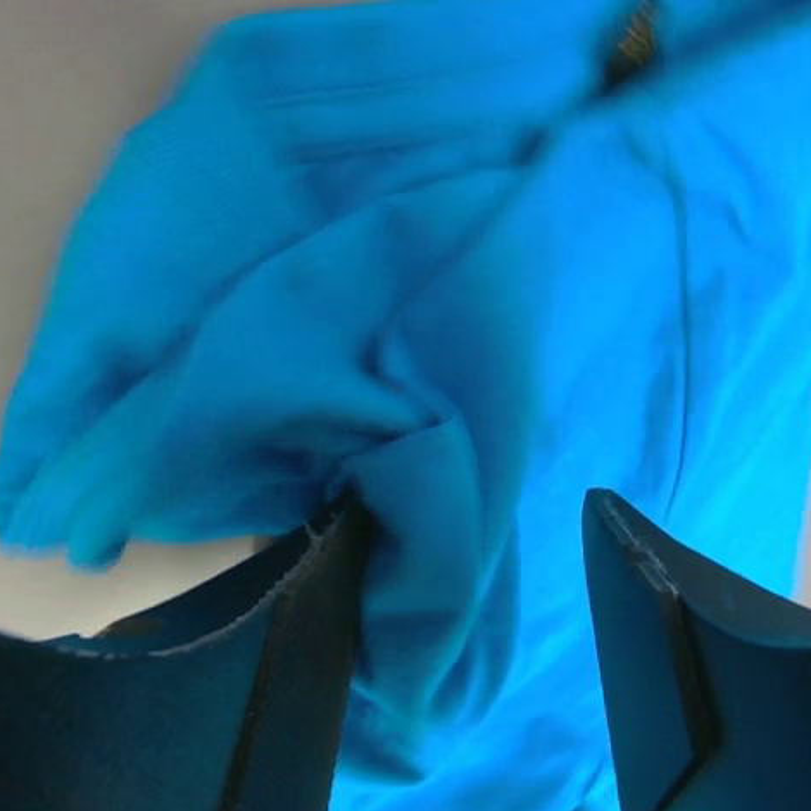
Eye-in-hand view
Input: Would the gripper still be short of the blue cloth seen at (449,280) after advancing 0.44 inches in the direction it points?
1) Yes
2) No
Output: 1
